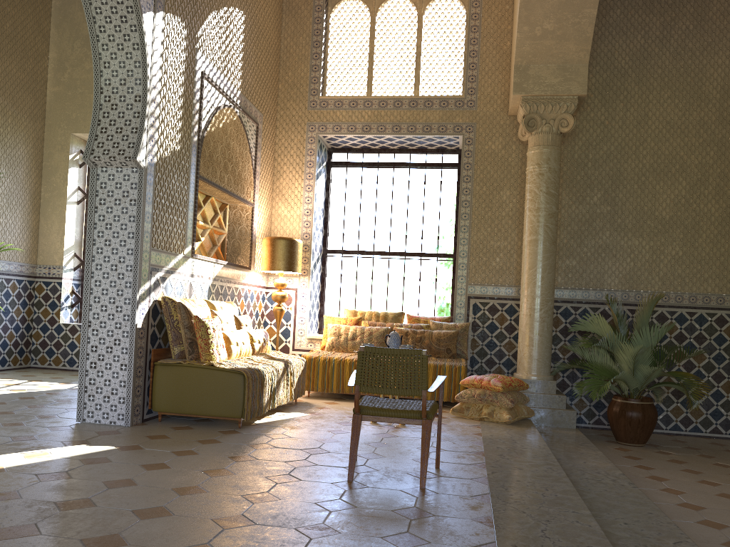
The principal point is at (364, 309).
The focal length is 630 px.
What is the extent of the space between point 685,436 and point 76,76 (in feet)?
45.5

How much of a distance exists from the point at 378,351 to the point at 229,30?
685 centimetres

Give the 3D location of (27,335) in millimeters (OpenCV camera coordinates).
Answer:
(-7024, 564, 13135)

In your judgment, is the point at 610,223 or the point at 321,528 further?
the point at 610,223

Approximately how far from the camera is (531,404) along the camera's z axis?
34.6 ft

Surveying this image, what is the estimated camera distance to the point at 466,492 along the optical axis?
17.8 feet

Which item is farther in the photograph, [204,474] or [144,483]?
[204,474]

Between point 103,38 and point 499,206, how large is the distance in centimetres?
719

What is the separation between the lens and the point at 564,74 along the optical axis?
34.7ft

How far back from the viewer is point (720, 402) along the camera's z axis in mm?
11120

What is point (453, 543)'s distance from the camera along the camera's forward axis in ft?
13.7

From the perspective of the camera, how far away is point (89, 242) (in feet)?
25.0

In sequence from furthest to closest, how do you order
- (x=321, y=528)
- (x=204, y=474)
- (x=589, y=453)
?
(x=589, y=453) → (x=204, y=474) → (x=321, y=528)

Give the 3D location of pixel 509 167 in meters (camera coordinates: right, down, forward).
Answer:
(2.69, -2.65, 11.78)

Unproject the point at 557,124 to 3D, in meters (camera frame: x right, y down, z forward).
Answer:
(3.27, -3.15, 10.75)

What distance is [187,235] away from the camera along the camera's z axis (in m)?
8.85

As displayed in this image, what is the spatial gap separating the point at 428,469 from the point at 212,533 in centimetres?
264

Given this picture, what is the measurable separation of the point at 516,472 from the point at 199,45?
23.3ft

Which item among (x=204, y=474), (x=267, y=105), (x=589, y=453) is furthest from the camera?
(x=267, y=105)

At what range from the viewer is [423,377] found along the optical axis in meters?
5.56

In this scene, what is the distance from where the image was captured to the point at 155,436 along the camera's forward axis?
708 centimetres

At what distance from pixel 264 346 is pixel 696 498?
618 cm

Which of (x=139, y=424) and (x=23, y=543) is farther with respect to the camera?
(x=139, y=424)
